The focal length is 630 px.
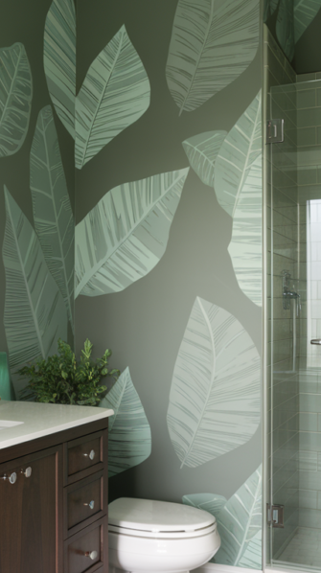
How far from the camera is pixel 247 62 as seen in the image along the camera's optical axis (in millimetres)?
2768

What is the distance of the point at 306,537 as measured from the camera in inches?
107

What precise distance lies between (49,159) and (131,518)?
5.20 feet

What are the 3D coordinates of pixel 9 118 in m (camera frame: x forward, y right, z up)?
(2.56, -0.61, 0.67)

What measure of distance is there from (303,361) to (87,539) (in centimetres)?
134

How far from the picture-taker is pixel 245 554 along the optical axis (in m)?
2.63

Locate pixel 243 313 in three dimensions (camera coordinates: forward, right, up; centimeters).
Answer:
(271, 35, -12)

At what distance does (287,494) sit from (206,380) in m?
0.62

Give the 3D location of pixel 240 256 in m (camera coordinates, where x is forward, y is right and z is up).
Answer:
(2.73, 0.34, 0.13)

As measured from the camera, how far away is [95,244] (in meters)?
3.02

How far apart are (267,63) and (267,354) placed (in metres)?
1.24

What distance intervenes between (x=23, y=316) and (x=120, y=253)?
1.91 feet

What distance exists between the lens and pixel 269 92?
2.79 meters

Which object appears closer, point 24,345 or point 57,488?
point 57,488

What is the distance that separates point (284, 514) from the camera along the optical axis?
2724mm

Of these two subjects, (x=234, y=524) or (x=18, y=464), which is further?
(x=234, y=524)

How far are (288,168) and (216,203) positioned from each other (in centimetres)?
38

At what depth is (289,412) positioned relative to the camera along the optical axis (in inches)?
111

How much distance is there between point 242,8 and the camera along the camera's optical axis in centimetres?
278

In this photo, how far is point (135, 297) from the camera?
2.92 meters
